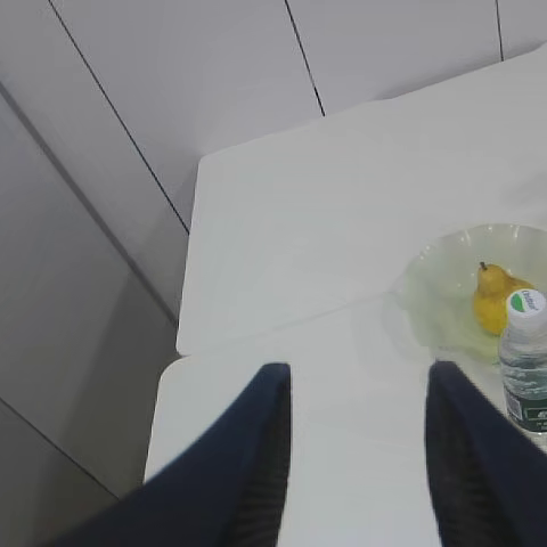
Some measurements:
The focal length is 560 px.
**Please say if the bottle is on the left or right of the tool.**
right

**Give the depth of the bottle relative to the camera. (Unit: centimeters)**
47.7

